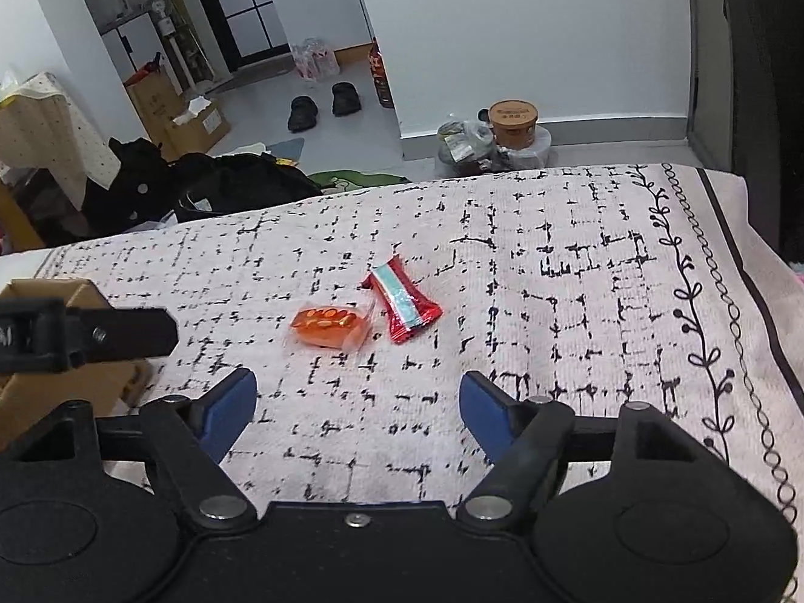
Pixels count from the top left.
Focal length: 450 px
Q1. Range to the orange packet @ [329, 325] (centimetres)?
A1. 27.8 cm

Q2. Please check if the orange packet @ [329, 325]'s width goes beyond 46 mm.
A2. no

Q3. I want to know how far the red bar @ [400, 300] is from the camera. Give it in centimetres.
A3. 28.1 cm

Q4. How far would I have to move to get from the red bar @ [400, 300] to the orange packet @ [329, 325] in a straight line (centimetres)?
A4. 4.7 cm

